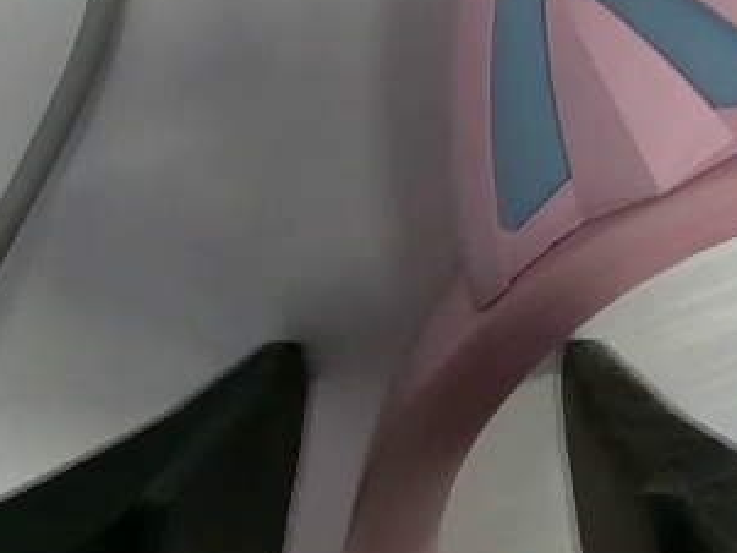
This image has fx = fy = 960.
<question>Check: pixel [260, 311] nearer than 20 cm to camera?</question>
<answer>yes</answer>
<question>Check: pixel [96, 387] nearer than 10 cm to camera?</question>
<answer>no</answer>
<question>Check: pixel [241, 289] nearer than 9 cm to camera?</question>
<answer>no</answer>
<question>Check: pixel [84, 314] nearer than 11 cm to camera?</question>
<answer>no</answer>
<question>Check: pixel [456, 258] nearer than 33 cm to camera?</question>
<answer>yes</answer>
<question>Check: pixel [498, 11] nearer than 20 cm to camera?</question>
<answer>yes</answer>
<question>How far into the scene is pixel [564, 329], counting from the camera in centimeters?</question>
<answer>11.1 cm</answer>
